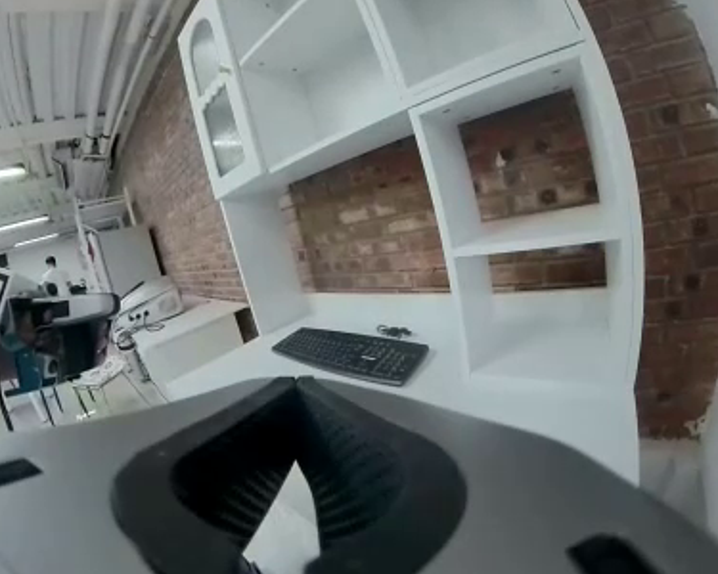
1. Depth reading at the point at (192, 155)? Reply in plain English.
Approximately 143.2cm.
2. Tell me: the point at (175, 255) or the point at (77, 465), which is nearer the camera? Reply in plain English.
the point at (77, 465)
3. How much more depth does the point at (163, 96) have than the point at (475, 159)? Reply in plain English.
75.0cm, approximately.
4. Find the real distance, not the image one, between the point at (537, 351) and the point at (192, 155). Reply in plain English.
Just about 184.3cm.
